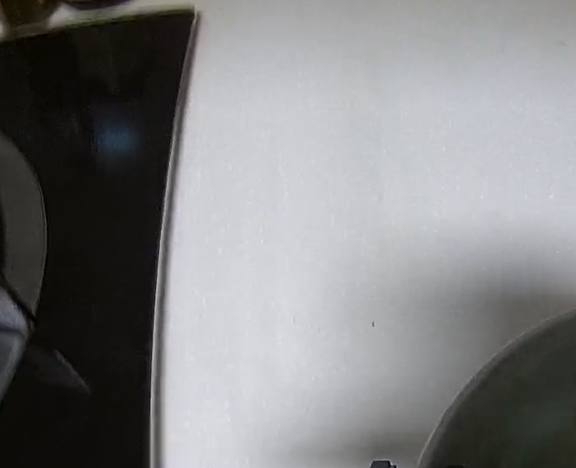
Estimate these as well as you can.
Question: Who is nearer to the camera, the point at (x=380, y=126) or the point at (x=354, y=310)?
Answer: point at (x=354, y=310)

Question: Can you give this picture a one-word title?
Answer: Kitchen

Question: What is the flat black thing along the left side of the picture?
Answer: Hob

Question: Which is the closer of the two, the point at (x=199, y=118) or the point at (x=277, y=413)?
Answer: point at (x=277, y=413)

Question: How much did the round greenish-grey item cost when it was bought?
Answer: Can't tell from the photo.

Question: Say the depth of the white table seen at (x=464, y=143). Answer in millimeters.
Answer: 302

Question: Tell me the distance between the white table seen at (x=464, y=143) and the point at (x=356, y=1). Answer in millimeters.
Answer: 118

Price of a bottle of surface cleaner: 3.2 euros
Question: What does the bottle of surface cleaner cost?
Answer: The bottle of surface cleaner costs 3.2 euros.

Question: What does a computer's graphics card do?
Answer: It renders the images that are shown on the screen.

